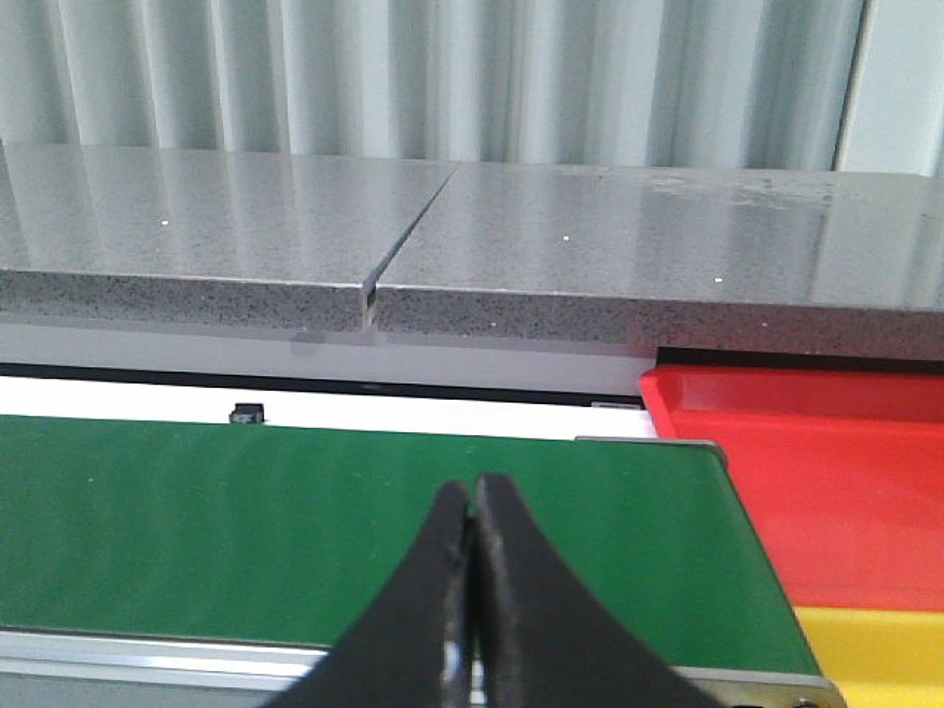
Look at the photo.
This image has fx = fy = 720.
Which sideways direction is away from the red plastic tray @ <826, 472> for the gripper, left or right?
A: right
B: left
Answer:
B
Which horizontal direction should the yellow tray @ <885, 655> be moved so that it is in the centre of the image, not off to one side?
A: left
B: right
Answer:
A
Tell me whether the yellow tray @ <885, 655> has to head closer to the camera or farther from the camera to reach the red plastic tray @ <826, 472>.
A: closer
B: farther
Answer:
B
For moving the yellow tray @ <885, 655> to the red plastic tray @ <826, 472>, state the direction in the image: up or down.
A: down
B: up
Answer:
B
